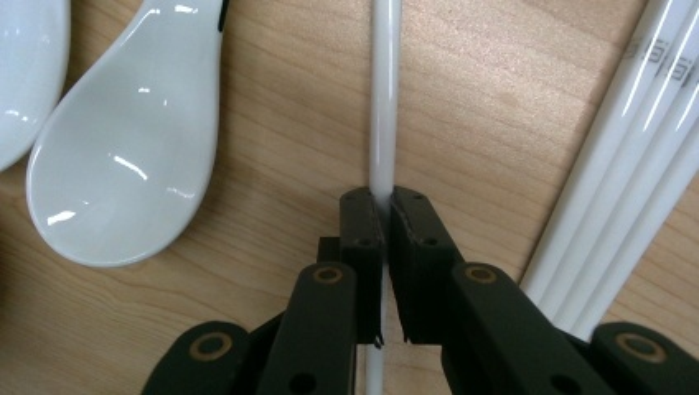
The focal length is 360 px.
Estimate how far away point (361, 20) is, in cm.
9.3
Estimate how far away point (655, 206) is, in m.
0.098
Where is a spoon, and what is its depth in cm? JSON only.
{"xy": [124, 152], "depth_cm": 9.1}
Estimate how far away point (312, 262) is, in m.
0.114
